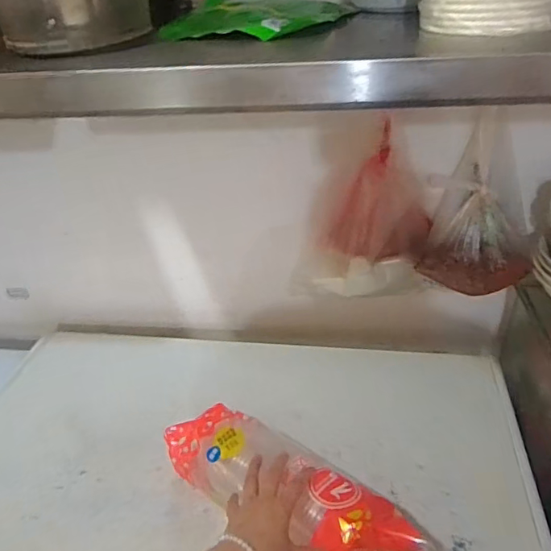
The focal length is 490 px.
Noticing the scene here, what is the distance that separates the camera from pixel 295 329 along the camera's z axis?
100.5 cm

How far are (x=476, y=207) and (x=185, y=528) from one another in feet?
2.092

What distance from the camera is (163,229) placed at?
963mm

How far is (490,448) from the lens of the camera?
71.1 centimetres

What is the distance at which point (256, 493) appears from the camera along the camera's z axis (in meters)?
0.540

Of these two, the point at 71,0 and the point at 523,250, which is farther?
the point at 523,250

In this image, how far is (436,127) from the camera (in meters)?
0.772

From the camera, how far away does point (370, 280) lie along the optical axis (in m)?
0.824

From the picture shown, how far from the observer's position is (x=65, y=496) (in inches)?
27.01

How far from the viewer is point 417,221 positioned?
0.838 metres

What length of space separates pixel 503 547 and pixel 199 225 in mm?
714

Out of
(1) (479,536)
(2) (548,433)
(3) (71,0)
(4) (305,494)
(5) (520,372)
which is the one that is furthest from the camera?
(5) (520,372)

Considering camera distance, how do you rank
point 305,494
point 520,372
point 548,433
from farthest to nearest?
point 520,372, point 548,433, point 305,494

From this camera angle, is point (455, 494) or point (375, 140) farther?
point (375, 140)

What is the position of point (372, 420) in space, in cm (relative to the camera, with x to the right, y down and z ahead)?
(15.6, 23.3, 77.5)

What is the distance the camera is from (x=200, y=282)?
101.1 cm

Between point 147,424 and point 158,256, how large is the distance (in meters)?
0.357

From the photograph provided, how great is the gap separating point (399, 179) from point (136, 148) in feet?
1.476

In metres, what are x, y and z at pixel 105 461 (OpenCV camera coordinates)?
(-0.255, 0.281, 0.736)

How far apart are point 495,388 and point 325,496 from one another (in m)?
0.414

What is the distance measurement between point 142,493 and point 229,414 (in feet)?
0.569

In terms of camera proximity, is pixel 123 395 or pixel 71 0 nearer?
pixel 71 0

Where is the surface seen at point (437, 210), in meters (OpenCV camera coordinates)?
(0.275, -0.110, 0.832)
